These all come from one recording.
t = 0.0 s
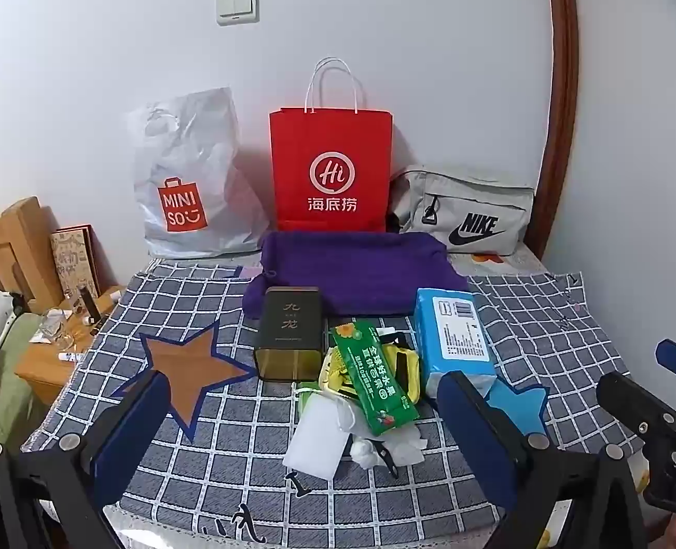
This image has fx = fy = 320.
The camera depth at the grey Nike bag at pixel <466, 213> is sixty-three centimetres.
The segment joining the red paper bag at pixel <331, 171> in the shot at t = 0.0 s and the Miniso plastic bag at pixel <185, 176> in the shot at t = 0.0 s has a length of twenty-seven centimetres.
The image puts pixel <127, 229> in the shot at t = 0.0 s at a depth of seventy-two centimetres.
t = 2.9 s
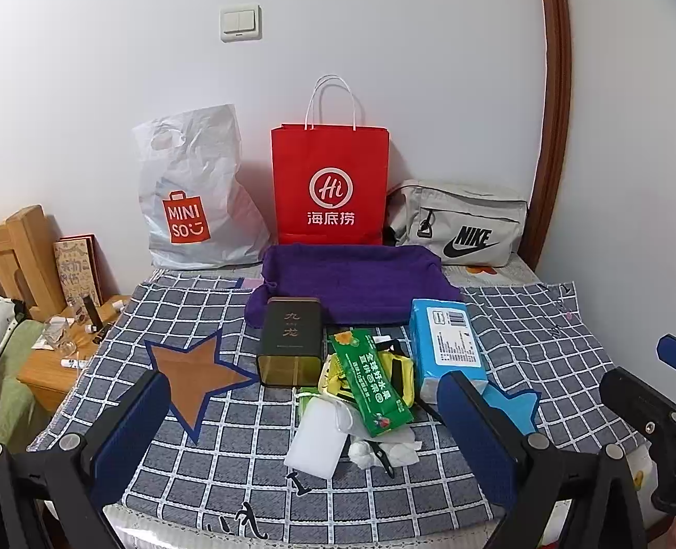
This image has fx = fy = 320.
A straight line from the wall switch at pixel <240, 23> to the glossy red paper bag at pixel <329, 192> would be forty-four centimetres long.
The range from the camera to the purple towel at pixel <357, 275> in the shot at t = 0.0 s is fifty-eight centimetres.
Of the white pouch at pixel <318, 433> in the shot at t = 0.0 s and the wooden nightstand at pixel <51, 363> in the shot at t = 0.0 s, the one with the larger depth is the wooden nightstand.
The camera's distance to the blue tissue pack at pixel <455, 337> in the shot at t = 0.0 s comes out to thirty-eight centimetres.
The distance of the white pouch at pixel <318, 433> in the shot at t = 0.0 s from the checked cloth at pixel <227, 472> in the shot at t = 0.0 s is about eleven centimetres.
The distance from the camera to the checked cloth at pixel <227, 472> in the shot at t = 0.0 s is twenty-seven centimetres.
